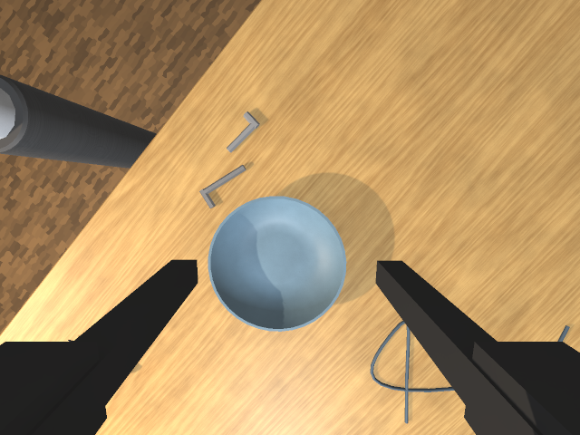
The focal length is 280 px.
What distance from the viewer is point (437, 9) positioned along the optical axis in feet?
1.029

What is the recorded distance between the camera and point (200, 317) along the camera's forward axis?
360 mm

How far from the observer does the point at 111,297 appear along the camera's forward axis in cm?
36.1

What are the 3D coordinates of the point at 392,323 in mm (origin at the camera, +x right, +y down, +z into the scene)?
(128, 133, 353)

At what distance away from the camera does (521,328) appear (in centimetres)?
34.9

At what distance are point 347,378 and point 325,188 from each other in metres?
0.244

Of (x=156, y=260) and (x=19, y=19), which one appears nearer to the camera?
(x=156, y=260)

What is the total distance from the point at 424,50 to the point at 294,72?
148 millimetres

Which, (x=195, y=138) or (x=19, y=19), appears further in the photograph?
(x=19, y=19)

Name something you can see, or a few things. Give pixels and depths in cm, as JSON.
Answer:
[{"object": "hex key", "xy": [218, 184], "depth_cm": 33.5}, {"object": "bowl", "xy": [276, 264], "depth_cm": 34.6}]

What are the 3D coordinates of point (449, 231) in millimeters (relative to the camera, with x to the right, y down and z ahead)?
(191, 17, 339)

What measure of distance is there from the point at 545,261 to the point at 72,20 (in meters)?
1.592

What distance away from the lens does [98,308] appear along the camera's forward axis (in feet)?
1.192

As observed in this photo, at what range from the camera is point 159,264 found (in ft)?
1.163

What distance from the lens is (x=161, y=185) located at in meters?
0.344

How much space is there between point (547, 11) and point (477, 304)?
1.109 feet

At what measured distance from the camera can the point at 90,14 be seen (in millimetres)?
1088

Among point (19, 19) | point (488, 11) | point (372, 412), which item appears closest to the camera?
point (488, 11)
